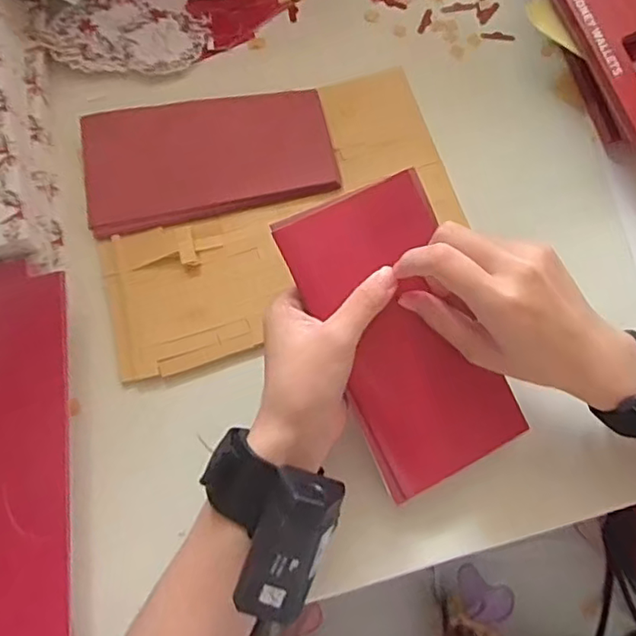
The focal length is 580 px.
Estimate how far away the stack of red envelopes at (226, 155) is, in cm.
43.2
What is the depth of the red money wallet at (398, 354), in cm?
33.8
